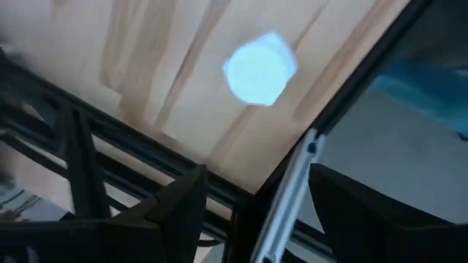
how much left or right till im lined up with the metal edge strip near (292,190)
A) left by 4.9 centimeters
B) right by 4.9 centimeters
B) right by 4.9 centimeters
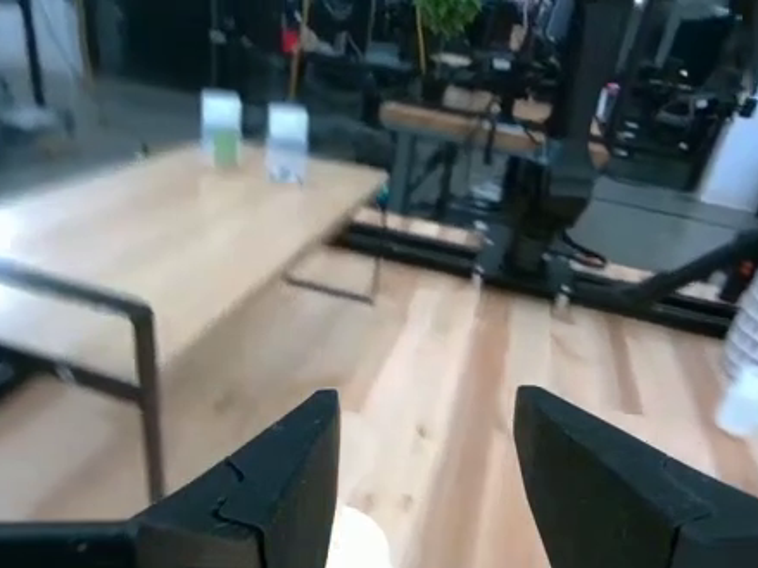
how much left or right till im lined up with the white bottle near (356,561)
left by 1.8 centimeters
